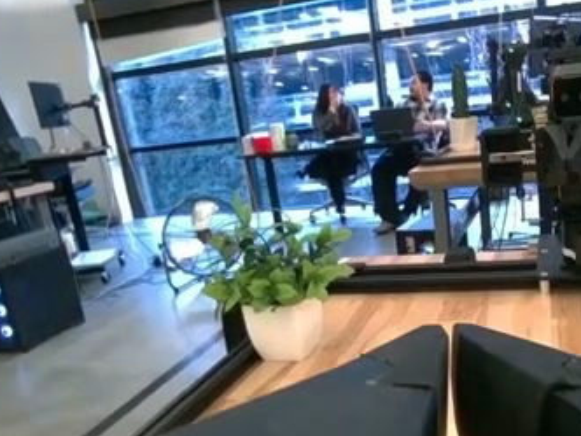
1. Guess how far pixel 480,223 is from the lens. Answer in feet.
9.5 ft
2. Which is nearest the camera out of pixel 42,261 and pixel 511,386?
Pixel 511,386
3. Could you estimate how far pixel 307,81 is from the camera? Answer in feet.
15.7 ft
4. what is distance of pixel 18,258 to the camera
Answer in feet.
11.5 ft
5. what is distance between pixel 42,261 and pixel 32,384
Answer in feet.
2.8 ft
